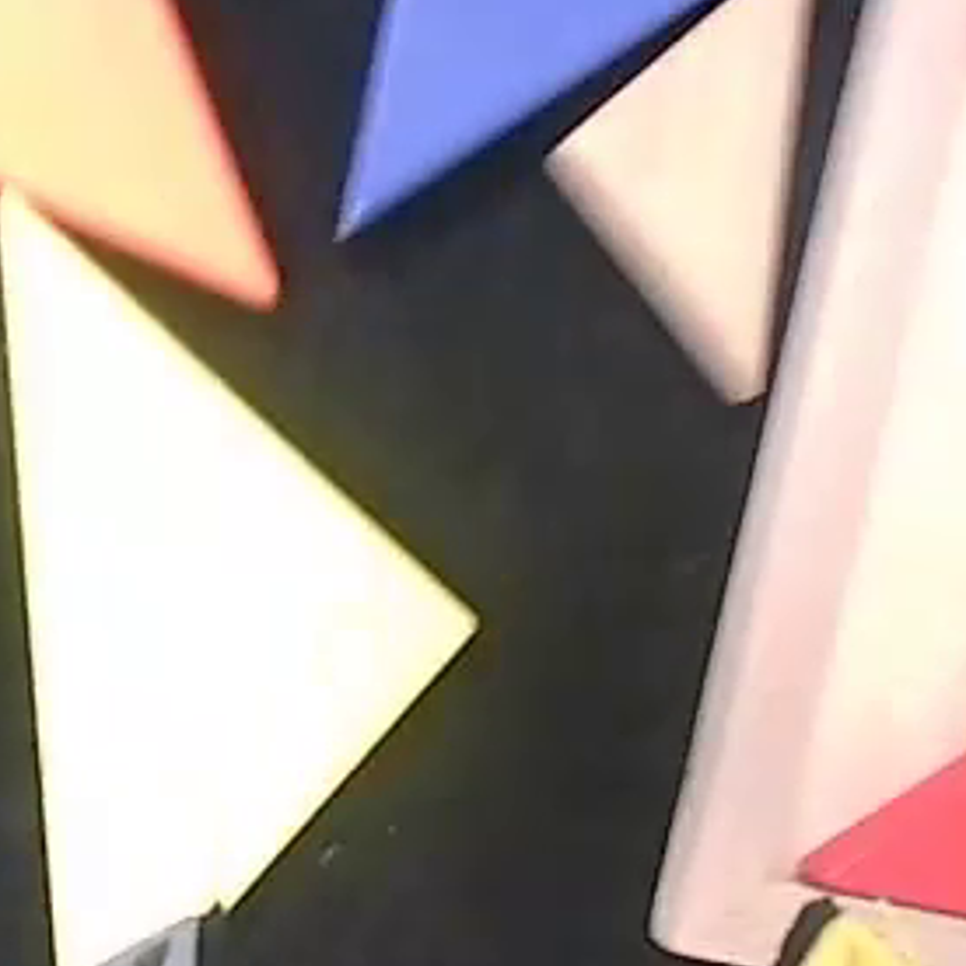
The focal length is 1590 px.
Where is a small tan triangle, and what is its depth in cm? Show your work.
Position in the image: (701, 183)
Edge pixels: (563, 141), (789, 170)
Size in pixels = √((789 - 563)² + (170 - 141)²) = 228 px
Real size ≈ 2.5 cm
Distance = focal length · real size / size in pixels = 1590 · 2.5 / 228 = 17.4 cm
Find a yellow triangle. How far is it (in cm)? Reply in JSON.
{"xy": [194, 621], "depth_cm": 17.8}
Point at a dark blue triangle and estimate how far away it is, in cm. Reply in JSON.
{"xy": [561, 26], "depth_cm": 16.6}
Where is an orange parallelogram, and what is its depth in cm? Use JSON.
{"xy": [1, 61], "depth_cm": 16.7}
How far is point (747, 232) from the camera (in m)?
0.172
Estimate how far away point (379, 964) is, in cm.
18.6
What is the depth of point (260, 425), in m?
0.176
